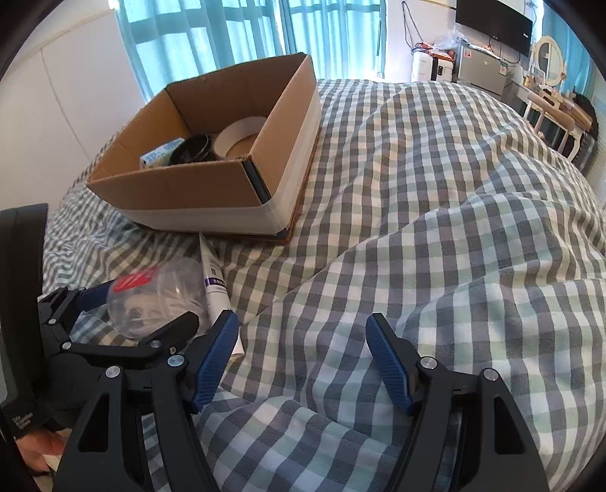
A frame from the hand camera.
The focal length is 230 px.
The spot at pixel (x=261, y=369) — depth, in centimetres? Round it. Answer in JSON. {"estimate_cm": 15}
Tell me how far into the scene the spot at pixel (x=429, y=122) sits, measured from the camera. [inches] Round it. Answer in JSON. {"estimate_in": 8}
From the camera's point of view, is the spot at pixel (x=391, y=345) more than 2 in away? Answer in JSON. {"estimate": true}
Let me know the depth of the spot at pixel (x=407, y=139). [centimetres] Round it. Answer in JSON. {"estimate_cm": 22}
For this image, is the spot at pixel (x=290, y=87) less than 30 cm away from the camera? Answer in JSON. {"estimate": true}
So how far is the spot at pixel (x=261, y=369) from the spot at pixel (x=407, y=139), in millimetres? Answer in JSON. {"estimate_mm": 262}
